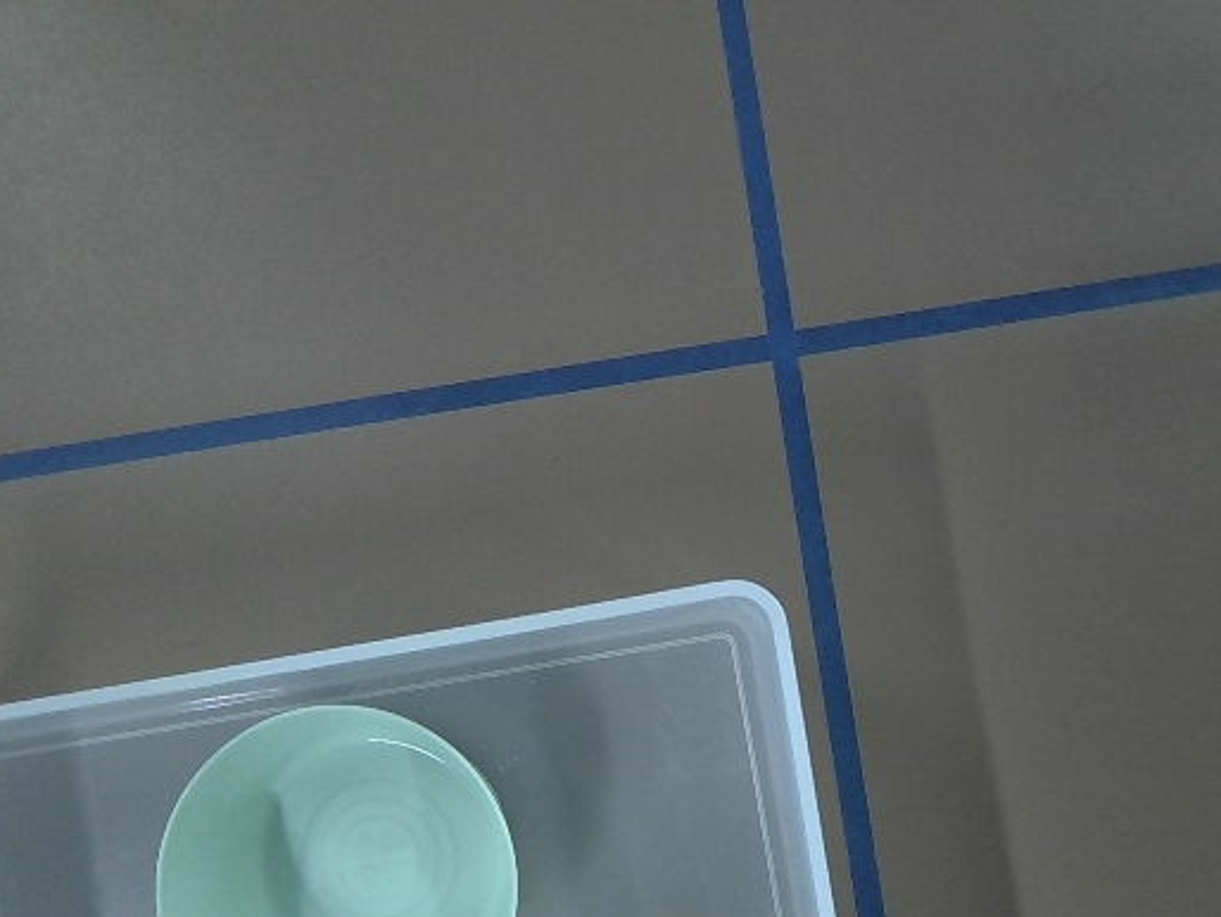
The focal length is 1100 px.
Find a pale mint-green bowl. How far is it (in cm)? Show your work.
Position in the image: (333, 861)
Edge pixels: (157, 889), (516, 889)
Apparent size = 516 - 157 = 359 px
True size ~ 12.0 cm
Depth = focal length * true size / apparent size = 1100 * 12.0 / 359 = 36.8 cm
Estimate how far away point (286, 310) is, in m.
0.411
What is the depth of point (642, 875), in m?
0.400
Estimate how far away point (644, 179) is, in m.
0.410
